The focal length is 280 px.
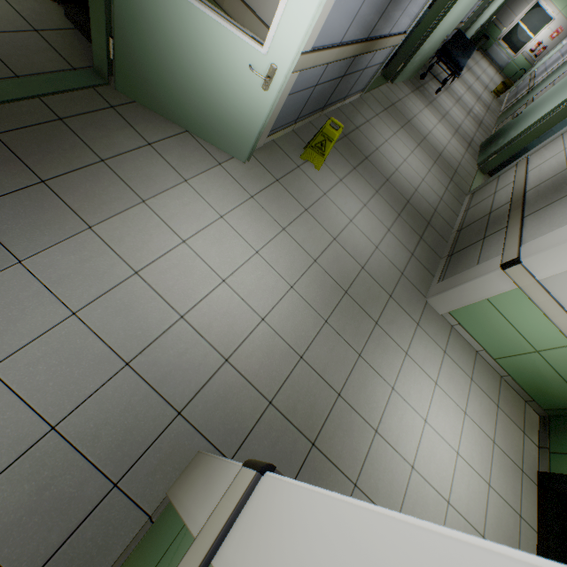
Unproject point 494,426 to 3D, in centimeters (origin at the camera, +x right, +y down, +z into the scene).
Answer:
(258, 175, 346)

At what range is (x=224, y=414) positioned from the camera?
2.13 m

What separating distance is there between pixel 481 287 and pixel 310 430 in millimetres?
2591

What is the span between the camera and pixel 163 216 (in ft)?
8.40

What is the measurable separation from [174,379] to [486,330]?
376 cm

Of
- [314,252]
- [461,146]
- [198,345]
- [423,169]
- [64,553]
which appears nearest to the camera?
[64,553]

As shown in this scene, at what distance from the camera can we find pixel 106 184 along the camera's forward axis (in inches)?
96.0

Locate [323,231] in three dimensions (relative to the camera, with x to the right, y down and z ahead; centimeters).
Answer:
(49, -63, 347)

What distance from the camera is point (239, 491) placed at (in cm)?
103

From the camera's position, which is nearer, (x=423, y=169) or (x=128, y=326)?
(x=128, y=326)

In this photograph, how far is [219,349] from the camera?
7.57ft

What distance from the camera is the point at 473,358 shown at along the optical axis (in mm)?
3818

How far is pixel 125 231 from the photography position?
7.70 ft

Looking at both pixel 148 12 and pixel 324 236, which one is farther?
pixel 324 236

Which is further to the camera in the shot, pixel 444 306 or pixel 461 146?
pixel 461 146

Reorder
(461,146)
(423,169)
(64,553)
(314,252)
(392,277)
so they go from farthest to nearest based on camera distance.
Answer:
(461,146) > (423,169) > (392,277) > (314,252) > (64,553)

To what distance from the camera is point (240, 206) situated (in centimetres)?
302

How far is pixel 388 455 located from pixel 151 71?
4194 mm

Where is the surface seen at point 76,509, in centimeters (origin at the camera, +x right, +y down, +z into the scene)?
(-116, 127, 159)

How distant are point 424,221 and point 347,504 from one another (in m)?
4.89

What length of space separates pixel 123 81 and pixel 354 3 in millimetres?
2353

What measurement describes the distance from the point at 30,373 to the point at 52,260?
78 cm

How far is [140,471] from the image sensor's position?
1776 mm
